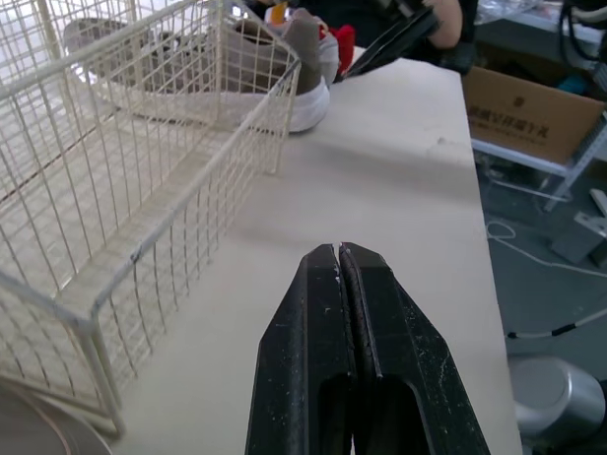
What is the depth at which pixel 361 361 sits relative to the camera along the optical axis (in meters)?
0.063

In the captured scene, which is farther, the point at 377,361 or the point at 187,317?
the point at 187,317

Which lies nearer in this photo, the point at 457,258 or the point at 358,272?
the point at 358,272

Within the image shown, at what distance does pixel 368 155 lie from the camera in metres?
0.406

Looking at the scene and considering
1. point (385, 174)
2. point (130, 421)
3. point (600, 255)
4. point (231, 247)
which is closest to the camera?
point (130, 421)

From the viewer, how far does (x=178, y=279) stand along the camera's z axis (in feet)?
0.796

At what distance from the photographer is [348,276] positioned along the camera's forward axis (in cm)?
7.8

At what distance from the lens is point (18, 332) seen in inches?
7.18

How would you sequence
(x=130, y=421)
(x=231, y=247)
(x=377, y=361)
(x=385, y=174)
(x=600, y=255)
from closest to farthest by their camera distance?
(x=377, y=361) < (x=130, y=421) < (x=231, y=247) < (x=385, y=174) < (x=600, y=255)

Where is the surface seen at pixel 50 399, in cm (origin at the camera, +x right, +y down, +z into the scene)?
(-12.4, 8.4, 18.6)

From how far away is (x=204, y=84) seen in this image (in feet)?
1.160

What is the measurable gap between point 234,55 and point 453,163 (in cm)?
25.9

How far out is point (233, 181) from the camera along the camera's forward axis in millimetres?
294

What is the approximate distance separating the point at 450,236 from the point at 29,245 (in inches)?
12.63

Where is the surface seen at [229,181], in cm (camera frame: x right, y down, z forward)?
(-5.4, -3.3, 28.2)

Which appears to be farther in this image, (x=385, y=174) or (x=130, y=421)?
(x=385, y=174)

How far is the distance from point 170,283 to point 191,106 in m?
0.196

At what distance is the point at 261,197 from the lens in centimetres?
32.4

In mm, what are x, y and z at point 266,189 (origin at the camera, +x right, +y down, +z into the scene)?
(-32, -33, 333)

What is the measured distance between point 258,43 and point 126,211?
0.187 metres

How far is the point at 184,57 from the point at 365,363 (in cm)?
33.4

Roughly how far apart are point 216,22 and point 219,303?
0.227 metres

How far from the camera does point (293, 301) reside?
0.073 m
